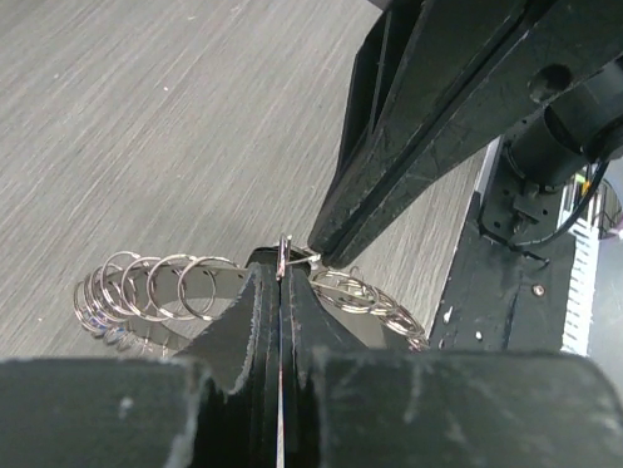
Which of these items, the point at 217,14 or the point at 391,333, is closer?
the point at 391,333

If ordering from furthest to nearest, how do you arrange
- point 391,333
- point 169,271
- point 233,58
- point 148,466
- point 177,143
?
point 233,58, point 177,143, point 391,333, point 169,271, point 148,466

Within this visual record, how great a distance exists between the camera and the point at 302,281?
0.418 feet

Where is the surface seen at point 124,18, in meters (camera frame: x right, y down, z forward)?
(-0.175, -0.202, 0.445)

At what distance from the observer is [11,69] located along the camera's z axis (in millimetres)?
390

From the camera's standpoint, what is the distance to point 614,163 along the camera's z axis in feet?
1.74

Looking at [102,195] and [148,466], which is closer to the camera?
[148,466]

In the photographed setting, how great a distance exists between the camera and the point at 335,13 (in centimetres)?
52.3

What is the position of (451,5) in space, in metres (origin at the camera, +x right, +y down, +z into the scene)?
(0.031, -0.051, 0.109)

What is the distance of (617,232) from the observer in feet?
1.56

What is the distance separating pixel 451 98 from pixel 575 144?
1.145ft

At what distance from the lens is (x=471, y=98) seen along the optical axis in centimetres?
12.1

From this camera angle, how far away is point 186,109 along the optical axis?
41.7 centimetres

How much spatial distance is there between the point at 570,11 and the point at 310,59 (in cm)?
40.5

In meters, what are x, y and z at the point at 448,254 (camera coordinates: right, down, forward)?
(0.115, 0.017, 0.422)

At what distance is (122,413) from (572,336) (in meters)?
0.45

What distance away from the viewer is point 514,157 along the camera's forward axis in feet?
1.53

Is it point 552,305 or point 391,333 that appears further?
point 552,305

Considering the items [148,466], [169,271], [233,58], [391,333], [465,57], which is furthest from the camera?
[233,58]

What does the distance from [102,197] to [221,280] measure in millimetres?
250

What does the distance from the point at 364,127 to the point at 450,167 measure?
0.138 ft

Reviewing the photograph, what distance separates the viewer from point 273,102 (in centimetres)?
44.6

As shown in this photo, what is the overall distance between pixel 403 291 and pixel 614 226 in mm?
240
